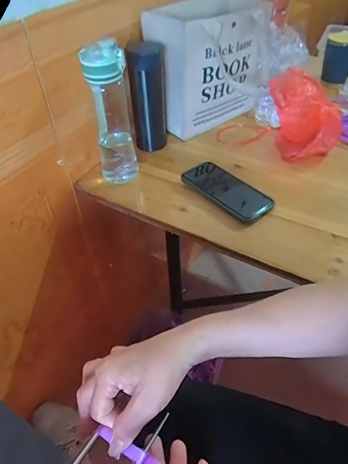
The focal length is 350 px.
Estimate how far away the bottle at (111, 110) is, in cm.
61.0
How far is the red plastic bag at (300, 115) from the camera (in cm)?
67.9
